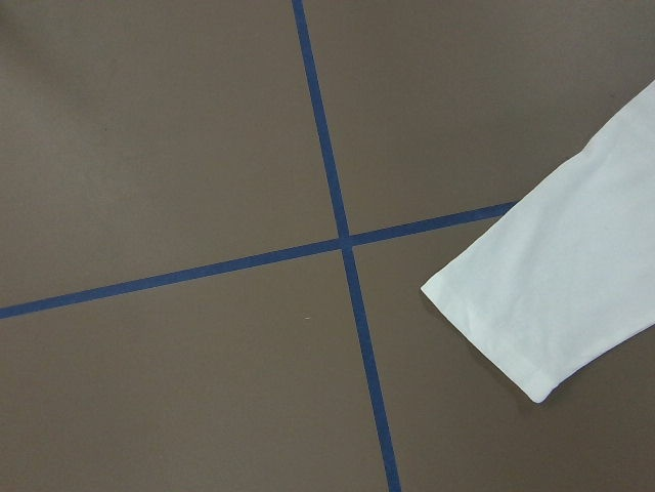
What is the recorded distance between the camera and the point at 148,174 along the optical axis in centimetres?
45.6

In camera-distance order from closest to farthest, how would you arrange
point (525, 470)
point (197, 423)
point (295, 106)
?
point (525, 470) → point (197, 423) → point (295, 106)

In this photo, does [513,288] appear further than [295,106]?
No

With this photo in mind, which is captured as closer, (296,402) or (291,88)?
(296,402)

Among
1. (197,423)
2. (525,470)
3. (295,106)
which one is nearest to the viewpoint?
(525,470)

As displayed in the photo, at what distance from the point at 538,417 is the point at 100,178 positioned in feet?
1.466

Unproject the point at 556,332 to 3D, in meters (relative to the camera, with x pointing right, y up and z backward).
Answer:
(0.187, -0.069, -0.391)

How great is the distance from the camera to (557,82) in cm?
42.7

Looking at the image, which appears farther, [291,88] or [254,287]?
[291,88]

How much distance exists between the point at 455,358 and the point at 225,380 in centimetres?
19.9

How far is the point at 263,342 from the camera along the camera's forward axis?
0.418 metres

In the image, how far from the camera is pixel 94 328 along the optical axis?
437 millimetres

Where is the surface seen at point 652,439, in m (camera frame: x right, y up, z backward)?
(0.255, -0.150, -0.372)

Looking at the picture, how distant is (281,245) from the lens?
0.431 m

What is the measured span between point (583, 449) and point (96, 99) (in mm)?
541

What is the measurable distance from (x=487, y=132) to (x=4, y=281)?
0.474 m

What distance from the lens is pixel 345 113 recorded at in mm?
445

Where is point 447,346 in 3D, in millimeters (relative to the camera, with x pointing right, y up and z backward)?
(101, -82, -401)

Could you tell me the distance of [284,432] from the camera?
15.90 inches

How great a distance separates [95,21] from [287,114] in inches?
9.14

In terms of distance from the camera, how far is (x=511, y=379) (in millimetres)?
391

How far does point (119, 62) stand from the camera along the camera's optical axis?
1.574 feet

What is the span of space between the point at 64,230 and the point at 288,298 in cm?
22.8
